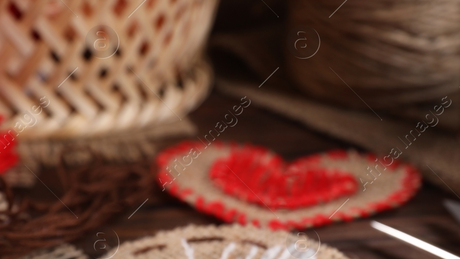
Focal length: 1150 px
1. Measure how far the spot at pixel column 221, row 176 and the burlap heart with red yarn at column 283, row 184 are from each other. Tell me briefly.
Close to 18 millimeters.
2. Measure how far the spot at pixel column 296, row 128 and the red stitched heart piece at column 279, row 179 are from each other. Tell me briefly.
Close to 48 millimeters.
3. Measure how far the spot at pixel column 117, row 116 and the spot at pixel column 375, row 227 are from each other. Tell me briefly.
Close to 91 millimeters.
4. Report the depth value at the red stitched heart piece. Tell me briefly.
Looks like 335 millimeters.
